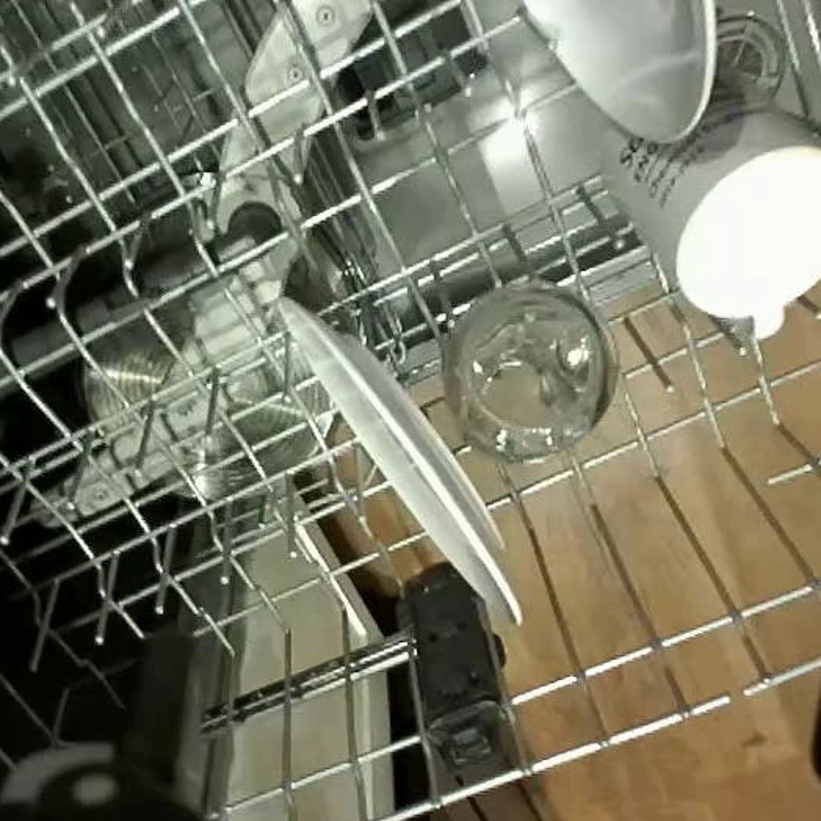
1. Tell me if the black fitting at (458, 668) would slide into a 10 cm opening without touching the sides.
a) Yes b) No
a)
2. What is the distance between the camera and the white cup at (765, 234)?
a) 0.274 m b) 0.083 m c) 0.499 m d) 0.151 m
c)
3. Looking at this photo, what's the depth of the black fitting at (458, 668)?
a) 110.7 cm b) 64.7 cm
b)
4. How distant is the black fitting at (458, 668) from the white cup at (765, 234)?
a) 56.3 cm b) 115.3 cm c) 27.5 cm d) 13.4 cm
c)
